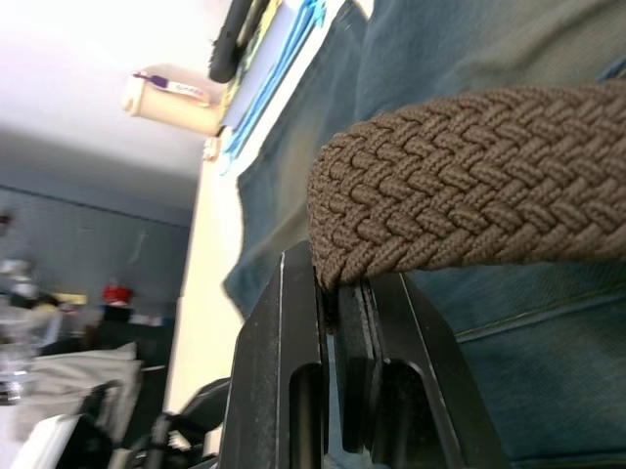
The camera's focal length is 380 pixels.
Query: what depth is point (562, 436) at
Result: Roughly 5 inches.
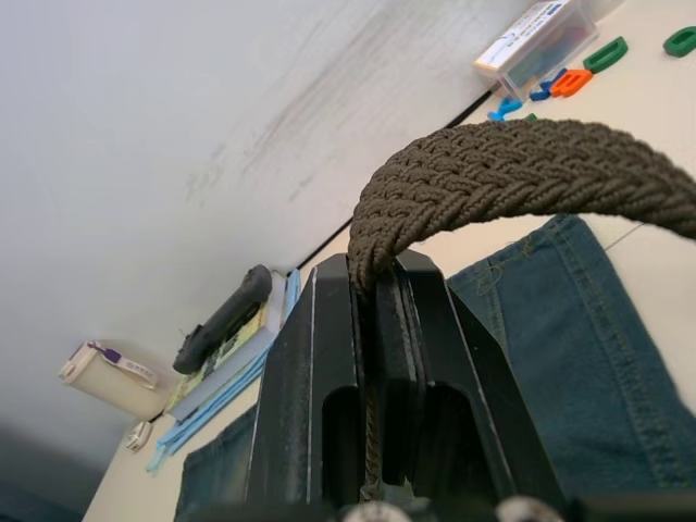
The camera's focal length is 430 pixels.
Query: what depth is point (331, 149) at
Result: Roughly 26 inches.
